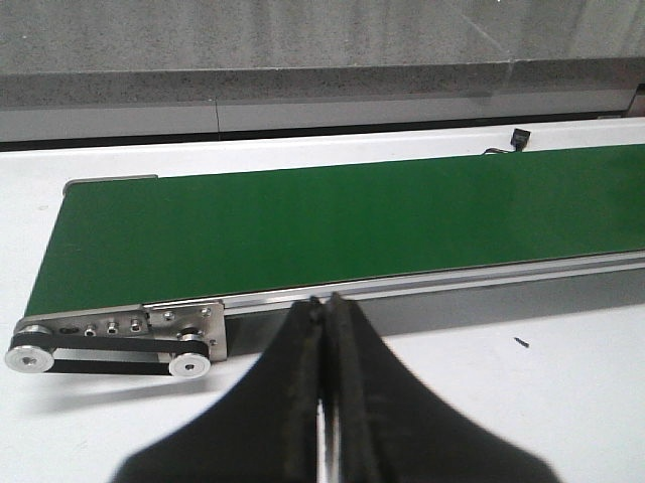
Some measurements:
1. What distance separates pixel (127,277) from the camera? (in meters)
~0.356 m
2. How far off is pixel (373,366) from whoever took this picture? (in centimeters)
~8.3 cm
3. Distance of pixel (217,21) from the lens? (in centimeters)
~68.7 cm
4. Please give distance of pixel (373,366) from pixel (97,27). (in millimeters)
~695 mm
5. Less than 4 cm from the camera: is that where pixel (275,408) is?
no
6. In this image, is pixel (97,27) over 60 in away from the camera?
no
